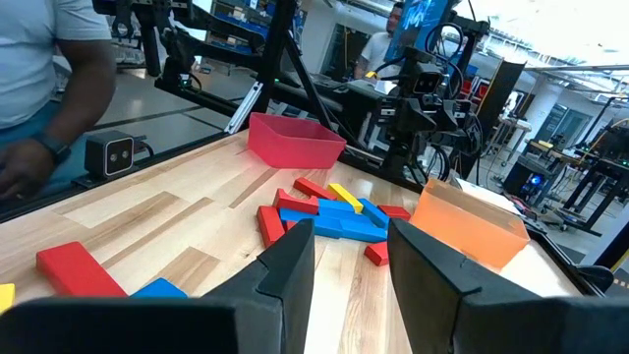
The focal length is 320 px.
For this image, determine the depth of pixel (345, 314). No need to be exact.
326 mm

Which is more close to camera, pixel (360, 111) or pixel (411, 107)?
Pixel (411, 107)

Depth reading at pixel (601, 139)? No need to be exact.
3587 mm

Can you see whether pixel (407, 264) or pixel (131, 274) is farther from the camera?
Pixel (131, 274)

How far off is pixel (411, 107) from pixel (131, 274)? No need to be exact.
486 mm

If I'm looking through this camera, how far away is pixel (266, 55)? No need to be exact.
731 mm

